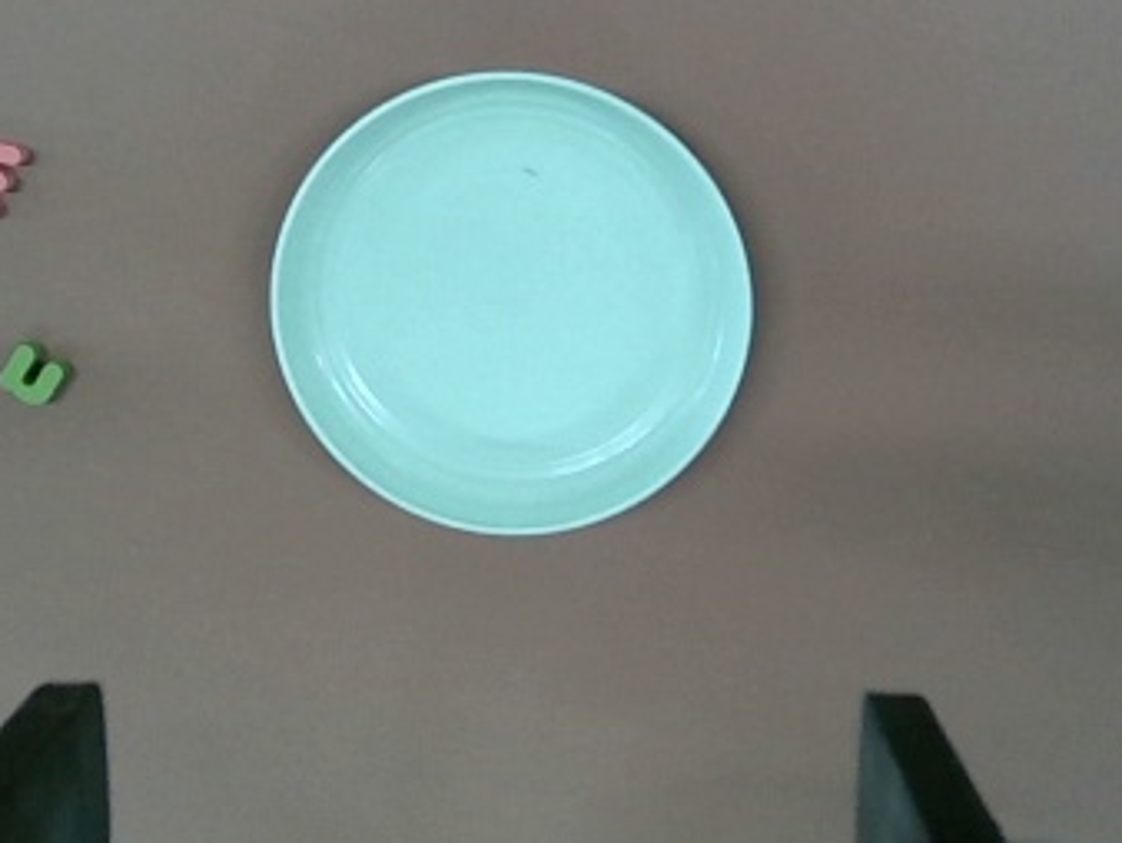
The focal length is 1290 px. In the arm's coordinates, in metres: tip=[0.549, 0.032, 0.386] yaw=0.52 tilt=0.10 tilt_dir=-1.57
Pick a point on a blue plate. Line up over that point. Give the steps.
Blue plate: pixel (509, 290)
Where the gripper would land: (591, 209)
Gap right in the picture ≈ -0.035 m
Gap up in the picture ≈ -0.035 m
Picture right, in the arm's axes = (cos(yaw), sin(yaw)) = (cos(0.52), sin(0.52)) = (0.868, 0.497)
Picture up, in the arm's axes = (-sin(yaw), cos(yaw)) = (-0.497, 0.868)
Move = gap right × picture right + gap up × picture up = -0.035 × (0.868, 0.497) + (-0.035) × (-0.497, 0.868) = (-0.013, -0.048) m
Goal = tip + move = (0.549, 0.032) + (-0.013, -0.048) = (0.536, -0.016) m
Length of the move = √((-0.013)² + (-0.048)²) = 0.050 m
Lined up already (within 0.02 m)? 0.050 ≥ 0.02, so no
